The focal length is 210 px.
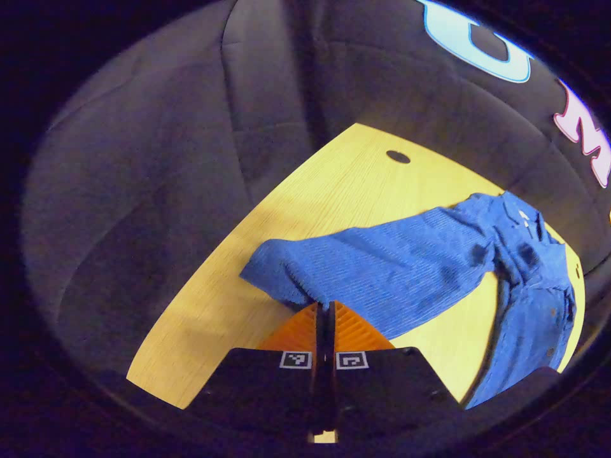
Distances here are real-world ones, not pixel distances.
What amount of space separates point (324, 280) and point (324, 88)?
512mm

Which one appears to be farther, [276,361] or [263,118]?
[263,118]

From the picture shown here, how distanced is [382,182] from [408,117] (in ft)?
0.876

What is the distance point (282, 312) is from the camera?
164mm

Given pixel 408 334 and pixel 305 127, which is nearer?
pixel 408 334

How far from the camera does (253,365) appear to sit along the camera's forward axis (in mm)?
64

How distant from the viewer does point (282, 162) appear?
0.655m

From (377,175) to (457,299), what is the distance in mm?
243

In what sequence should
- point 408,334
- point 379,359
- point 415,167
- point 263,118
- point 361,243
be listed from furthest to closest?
1. point 263,118
2. point 415,167
3. point 361,243
4. point 408,334
5. point 379,359

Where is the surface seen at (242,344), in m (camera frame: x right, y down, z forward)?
(-0.056, 0.110, 0.142)

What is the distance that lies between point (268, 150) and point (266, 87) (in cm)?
23.7

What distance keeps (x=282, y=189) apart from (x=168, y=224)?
43.6 centimetres

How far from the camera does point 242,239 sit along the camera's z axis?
217 mm

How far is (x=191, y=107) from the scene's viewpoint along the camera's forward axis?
0.355 m

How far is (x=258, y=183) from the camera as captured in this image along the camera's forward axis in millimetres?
687

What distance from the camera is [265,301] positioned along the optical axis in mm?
170

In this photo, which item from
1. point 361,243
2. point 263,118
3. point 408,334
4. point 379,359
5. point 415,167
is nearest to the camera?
point 379,359

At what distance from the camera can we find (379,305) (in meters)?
0.160

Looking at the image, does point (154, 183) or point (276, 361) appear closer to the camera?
point (276, 361)

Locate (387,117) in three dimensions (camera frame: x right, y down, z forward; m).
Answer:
(0.195, -0.316, 0.403)

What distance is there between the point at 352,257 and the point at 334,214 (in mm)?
75

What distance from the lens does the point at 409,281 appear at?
17.5cm

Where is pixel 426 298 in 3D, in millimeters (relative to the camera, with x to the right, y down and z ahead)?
(116, 76, 160)
